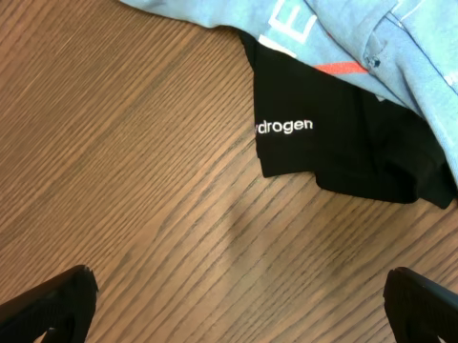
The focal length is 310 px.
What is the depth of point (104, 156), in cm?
25.9
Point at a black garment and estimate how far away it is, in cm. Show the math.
Pixel: (347, 143)
Endpoints: (254, 104), (454, 198)
Apparent size = √((454 - 254)² + (198 - 104)²) = 221 px
Real size ≈ 14.9 cm
Depth = focal length · real size / apparent size = 310 · 14.9 / 221 = 20.9 cm
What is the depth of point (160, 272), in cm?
24.5
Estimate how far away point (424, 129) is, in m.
0.195
